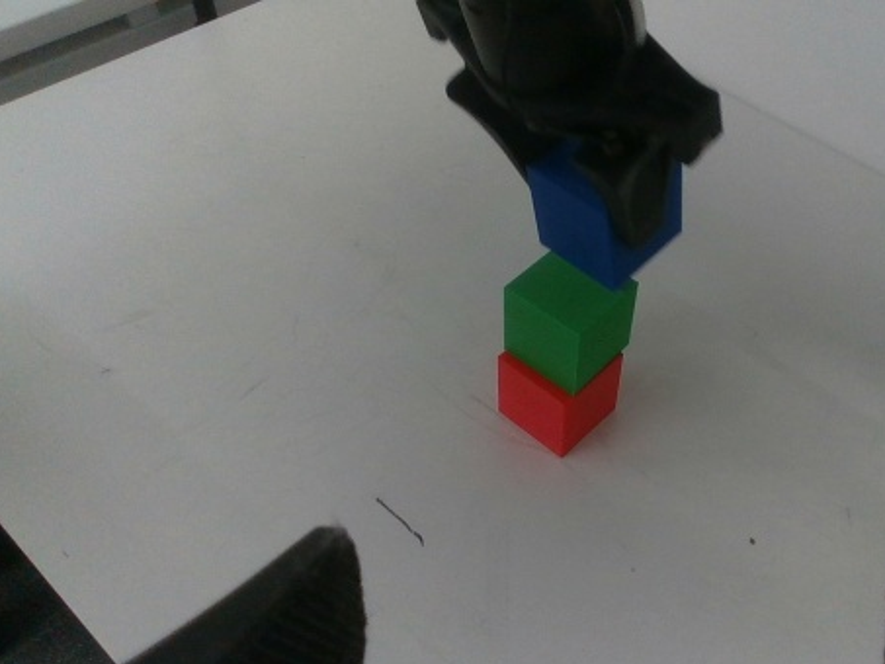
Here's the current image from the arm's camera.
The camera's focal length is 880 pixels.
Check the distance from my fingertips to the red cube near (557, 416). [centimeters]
35.3
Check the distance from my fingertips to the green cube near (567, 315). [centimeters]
30.9
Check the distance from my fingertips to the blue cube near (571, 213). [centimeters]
27.0
